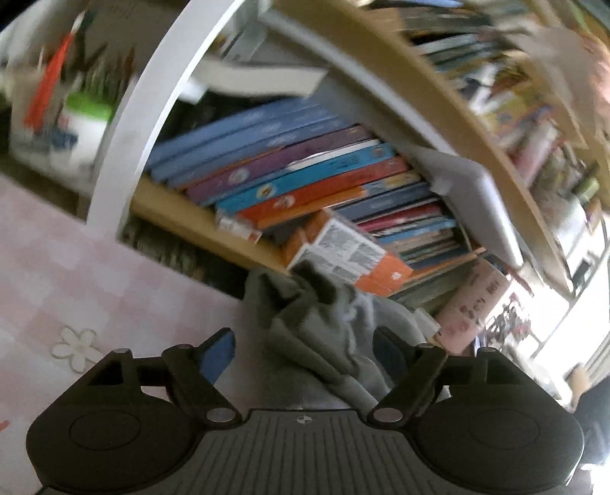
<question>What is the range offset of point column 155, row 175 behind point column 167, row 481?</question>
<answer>26.1 cm</answer>
